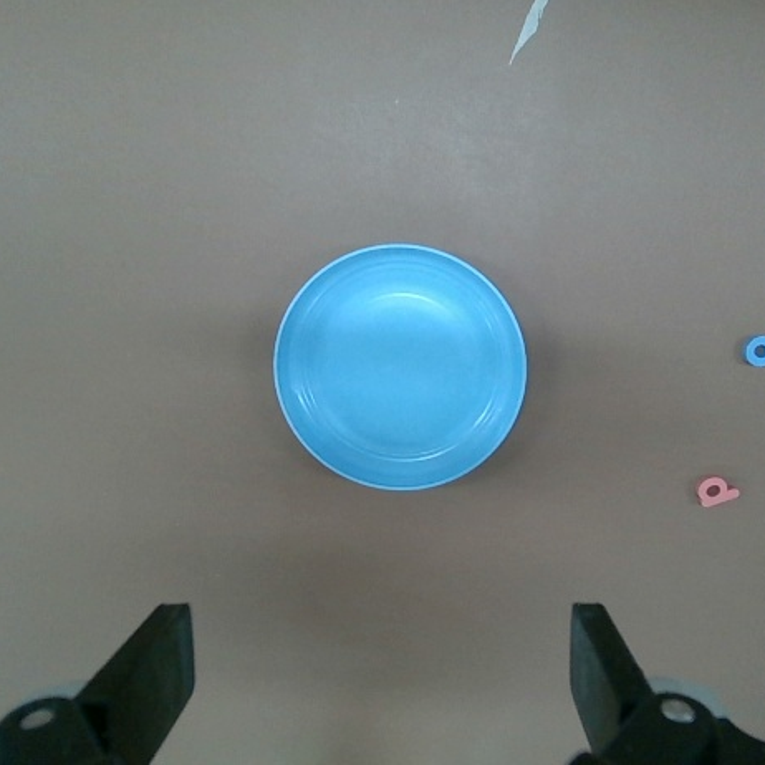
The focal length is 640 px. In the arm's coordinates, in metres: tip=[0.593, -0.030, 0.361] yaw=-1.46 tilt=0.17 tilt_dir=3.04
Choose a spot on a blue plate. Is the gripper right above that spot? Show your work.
Blue plate: pixel (398, 343)
Spot straight below the gripper: (427, 337)
Gap right in the picture: about -0.024 m
Gap up in the picture: about -0.004 m
Picture right, in the arm's axes = (cos(yaw), sin(yaw)) = (cos(-1.46), sin(-1.46)) = (0.111, -0.994)
Picture up, in the arm's axes = (-sin(yaw), cos(yaw)) = (0.994, 0.111)
Move = gap right * picture right + gap up * picture up = -0.024 * (0.111, -0.994) + (-0.004) * (0.994, 0.111) = (-0.007, 0.023) m
Target = tip + move = (0.593, -0.030) + (-0.007, 0.023) = (0.586, -0.007) m
Distance to move = sqrt((-0.007)^2 + 0.023^2) = 0.024 m
Lined up (within 0.02 m)? 0.024 >= 0.02, so no
